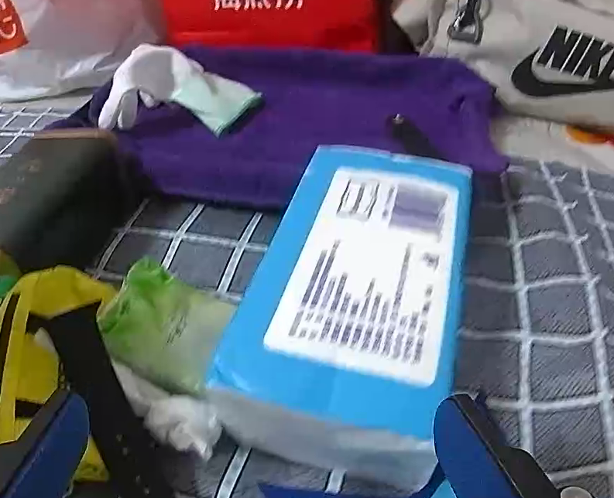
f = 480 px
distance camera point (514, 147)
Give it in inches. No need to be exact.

Around 15 inches.

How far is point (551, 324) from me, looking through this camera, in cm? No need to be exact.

Around 23 centimeters.

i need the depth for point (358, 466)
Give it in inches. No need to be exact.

Around 7 inches.

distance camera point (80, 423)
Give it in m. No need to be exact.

Around 0.10 meters.

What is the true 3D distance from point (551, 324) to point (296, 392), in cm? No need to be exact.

Around 16 centimeters.

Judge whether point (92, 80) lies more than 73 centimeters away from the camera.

Nope.

